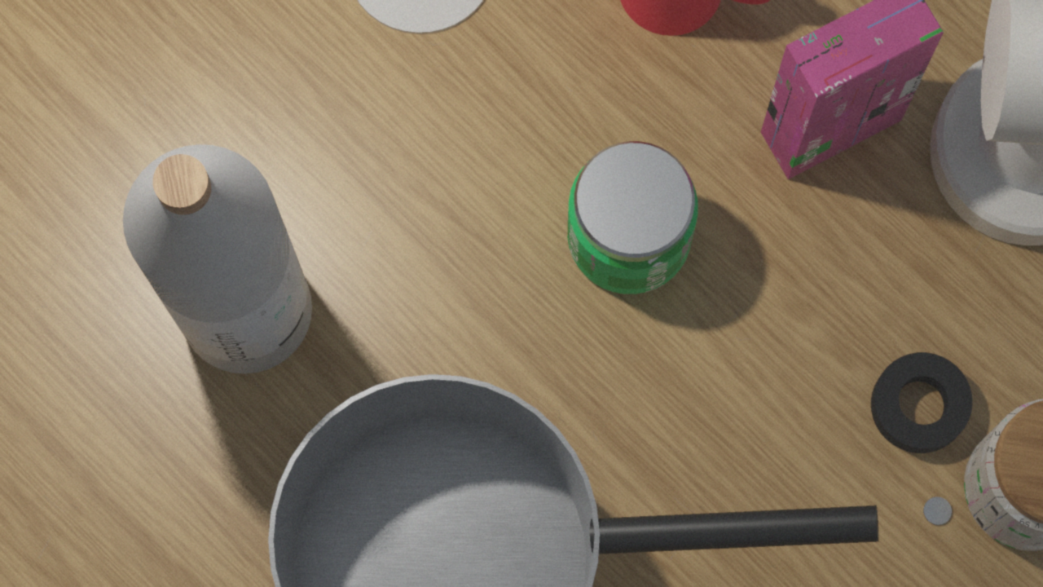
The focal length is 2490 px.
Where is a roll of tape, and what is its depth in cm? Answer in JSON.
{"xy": [931, 375], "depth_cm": 161.9}
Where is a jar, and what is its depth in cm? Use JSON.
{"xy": [631, 217], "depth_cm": 156.7}
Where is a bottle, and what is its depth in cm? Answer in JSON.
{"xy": [219, 257], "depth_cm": 139.8}
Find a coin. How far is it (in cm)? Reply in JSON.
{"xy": [937, 510], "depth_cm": 161.6}
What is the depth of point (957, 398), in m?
1.616
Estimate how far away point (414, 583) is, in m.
1.606
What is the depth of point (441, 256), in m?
1.660
